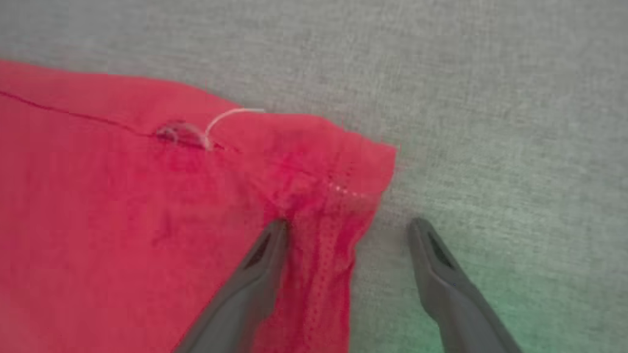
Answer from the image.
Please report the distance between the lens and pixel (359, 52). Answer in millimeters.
About 122 mm.
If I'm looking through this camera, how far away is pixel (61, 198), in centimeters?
About 11.7 cm.
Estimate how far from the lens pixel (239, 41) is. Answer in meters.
About 0.131 m.
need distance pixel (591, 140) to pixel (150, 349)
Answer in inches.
About 6.7 in.
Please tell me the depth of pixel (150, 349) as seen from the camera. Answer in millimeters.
About 100 mm.
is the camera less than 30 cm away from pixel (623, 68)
Yes.
